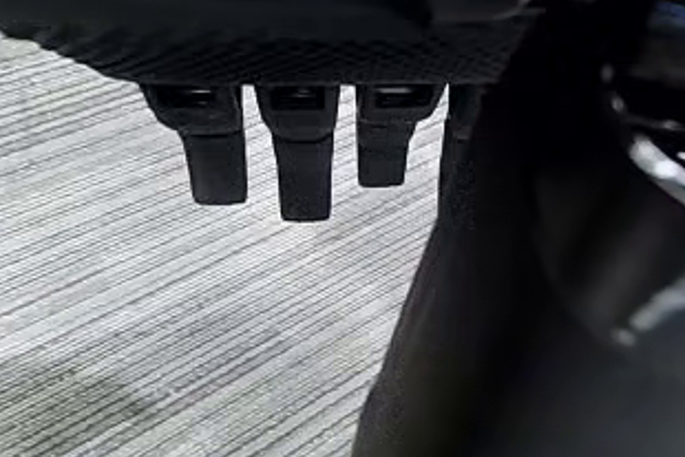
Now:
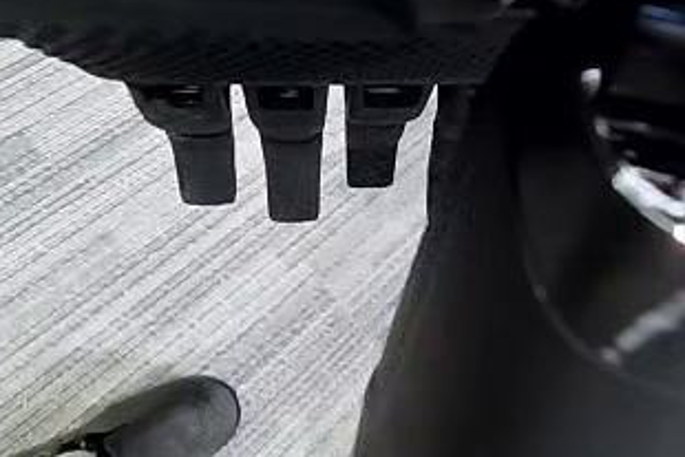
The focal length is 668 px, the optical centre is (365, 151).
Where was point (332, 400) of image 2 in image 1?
[380, 246]
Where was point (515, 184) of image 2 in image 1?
on the gripper
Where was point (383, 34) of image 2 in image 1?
on the gripper
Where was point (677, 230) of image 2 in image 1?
moved
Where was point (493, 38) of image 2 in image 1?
on the gripper
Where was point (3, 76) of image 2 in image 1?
out of view
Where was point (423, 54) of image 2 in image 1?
on the gripper
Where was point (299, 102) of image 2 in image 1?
on the gripper
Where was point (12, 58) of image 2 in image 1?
out of view
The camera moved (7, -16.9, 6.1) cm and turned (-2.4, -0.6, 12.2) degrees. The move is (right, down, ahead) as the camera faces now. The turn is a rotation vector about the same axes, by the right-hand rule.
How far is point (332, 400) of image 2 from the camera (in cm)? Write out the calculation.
Match in image 1: (380, 246)
Lens distortion: small
Corrected for the turn = (380, 246) rotated by (2.4, 0.6, -12.2) degrees = (404, 212)
Shift in y = 212 - 400 = -188 px
Pixels from centre = 212 - 151 = 61 px
Depth = (focal length * move down - pixels from centre * move ahead) / shift = (668 * (-16.9) - 61 * 6.1) / (-188) = (-11289.2 - 372.1) / (-188) = -11661.3 / (-188) = 62.0 cm
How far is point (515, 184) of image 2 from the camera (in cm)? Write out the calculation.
Match in image 1: it moves with the camera, so can't triangulate
Depth by eye ≈ 6.7 cm
